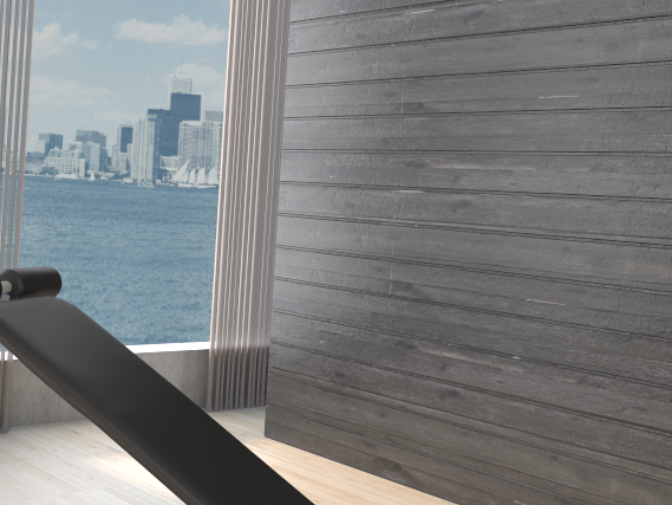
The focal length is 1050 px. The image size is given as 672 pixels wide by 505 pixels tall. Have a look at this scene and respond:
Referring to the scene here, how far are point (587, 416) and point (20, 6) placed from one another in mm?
31321

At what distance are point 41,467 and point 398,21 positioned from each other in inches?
77.0

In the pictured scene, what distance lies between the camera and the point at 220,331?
4.58 metres

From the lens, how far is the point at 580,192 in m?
3.13

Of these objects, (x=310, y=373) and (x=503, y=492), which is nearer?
(x=503, y=492)

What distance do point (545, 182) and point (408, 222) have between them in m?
0.58

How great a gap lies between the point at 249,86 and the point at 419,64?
119 centimetres

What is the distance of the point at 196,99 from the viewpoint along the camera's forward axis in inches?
1295

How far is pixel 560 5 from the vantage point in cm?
318

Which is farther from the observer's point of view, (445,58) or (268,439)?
(268,439)

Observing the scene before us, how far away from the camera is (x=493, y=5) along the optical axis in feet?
11.0

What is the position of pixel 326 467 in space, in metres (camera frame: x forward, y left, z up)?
(3.79, 0.04, -0.77)

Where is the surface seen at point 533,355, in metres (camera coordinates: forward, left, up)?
(3.25, -0.60, -0.31)

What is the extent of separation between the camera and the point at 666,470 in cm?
293

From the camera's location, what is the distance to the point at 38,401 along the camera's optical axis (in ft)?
13.4

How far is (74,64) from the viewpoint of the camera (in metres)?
32.0

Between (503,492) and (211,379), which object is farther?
(211,379)

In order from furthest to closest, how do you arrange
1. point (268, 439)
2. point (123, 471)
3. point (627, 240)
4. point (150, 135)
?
1. point (150, 135)
2. point (268, 439)
3. point (123, 471)
4. point (627, 240)

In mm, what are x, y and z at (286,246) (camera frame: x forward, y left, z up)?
(4112, 196, 24)

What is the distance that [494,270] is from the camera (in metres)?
3.36

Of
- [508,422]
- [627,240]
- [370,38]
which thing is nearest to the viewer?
[627,240]

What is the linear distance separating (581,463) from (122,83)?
30.7 meters

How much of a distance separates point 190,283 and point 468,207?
30.2 meters
